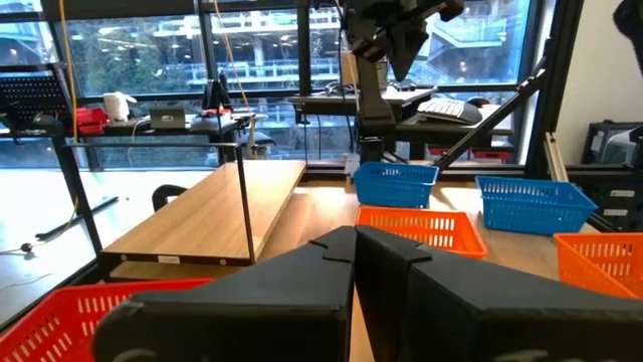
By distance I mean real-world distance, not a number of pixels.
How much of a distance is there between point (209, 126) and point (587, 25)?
296.4 cm

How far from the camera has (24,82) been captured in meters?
2.132

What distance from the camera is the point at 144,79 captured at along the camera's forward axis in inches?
127.61

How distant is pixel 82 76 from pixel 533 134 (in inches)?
158.66

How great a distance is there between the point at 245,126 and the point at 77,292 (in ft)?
7.802

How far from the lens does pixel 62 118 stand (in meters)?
2.197

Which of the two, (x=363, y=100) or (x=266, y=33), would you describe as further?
(x=266, y=33)

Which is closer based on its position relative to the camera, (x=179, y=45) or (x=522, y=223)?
(x=522, y=223)

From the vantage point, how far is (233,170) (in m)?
0.781

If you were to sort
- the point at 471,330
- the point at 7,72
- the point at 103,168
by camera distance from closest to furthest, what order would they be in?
the point at 471,330 → the point at 7,72 → the point at 103,168

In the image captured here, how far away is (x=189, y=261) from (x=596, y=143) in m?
3.161

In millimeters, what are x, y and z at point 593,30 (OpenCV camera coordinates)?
(2102, -1195, 2499)

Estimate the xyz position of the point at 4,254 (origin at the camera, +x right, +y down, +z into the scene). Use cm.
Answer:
(-238.6, 53.0, 239.9)

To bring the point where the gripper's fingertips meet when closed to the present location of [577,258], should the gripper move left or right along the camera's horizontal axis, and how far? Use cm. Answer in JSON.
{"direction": "right", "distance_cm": 28.2}

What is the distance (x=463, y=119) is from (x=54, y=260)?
2.821 meters

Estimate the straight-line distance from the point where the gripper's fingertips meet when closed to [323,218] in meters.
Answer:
0.507

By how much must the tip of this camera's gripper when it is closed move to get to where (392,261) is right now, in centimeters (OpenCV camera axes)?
(0.5, -0.2, -3.7)

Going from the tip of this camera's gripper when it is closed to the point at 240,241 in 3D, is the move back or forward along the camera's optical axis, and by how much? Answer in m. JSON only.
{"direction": "forward", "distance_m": 0.338}

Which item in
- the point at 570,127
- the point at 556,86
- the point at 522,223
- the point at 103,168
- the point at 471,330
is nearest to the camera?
the point at 471,330

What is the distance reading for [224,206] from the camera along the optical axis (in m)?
0.570

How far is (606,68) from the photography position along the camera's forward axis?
2549 mm

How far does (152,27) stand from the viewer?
309.1cm

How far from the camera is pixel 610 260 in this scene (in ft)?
1.379

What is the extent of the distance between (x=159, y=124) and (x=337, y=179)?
1.793m

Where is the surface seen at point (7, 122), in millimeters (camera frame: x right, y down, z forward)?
(-2213, -432, 2245)

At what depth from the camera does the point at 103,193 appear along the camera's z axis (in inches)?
140.70

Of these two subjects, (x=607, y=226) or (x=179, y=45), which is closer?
(x=607, y=226)
